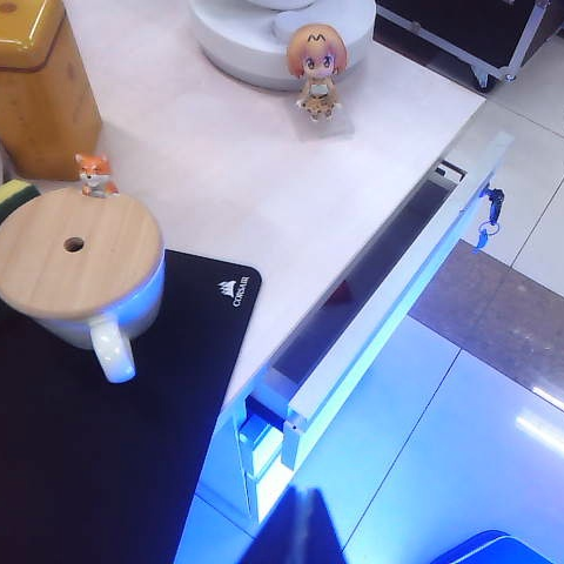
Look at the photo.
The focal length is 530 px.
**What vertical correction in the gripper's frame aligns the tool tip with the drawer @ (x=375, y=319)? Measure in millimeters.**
Down by 162 millimeters

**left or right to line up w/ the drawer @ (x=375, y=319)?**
Right

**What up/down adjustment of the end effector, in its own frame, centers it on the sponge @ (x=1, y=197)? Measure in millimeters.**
Down by 47 millimeters

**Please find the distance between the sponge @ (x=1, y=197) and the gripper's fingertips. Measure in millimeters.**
371 millimeters

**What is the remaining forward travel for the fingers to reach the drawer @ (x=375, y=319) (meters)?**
0.310 meters

